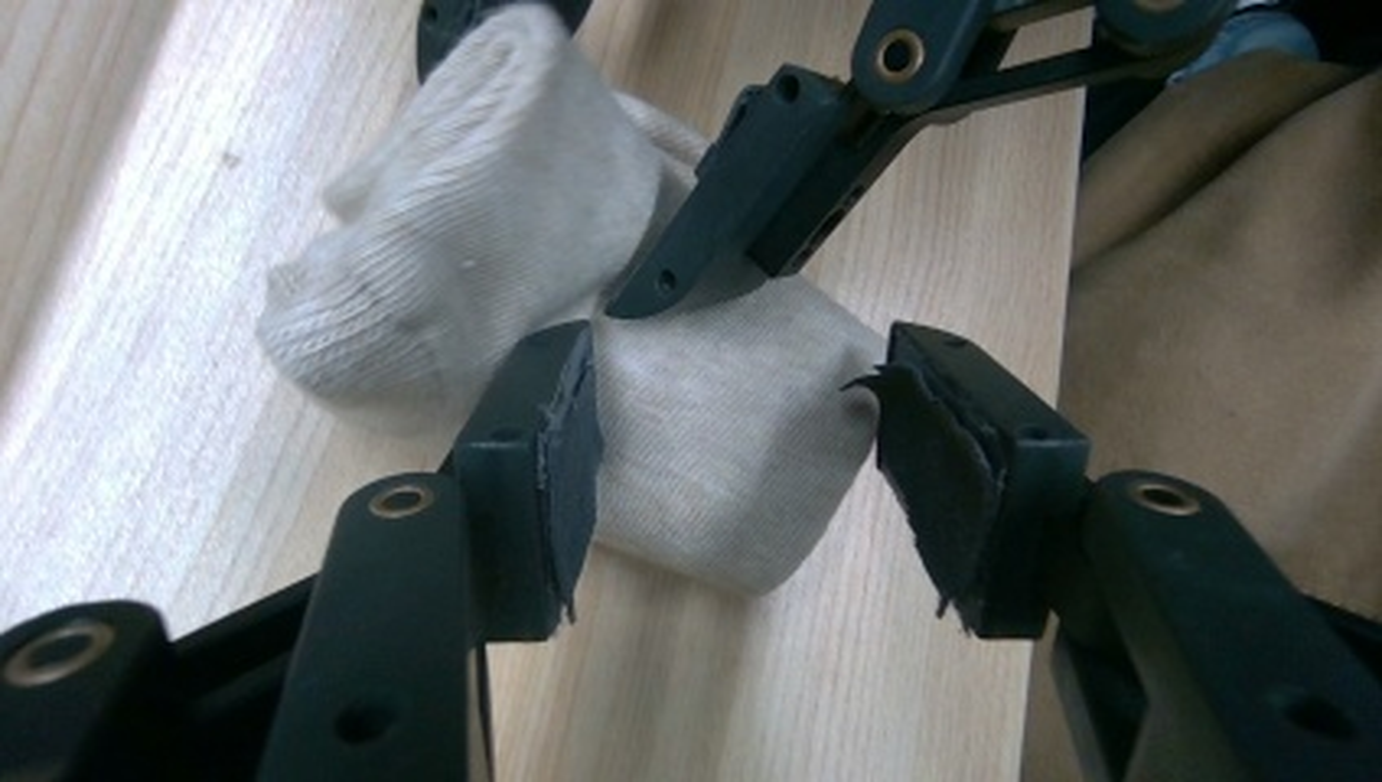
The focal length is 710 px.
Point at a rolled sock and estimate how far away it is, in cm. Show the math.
Location: (715, 441)
Edge pixels: (370, 151), (819, 534)
Size in pixels = sqrt((819 - 370)^2 + (534 - 151)^2) = 590 px
Physical size ≈ 7.7 cm
Depth = focal length * physical size / size in pixels = 710 * 7.7 / 590 = 9.3 cm
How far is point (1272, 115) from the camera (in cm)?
20.8
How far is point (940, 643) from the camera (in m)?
0.129
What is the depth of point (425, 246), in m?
0.072
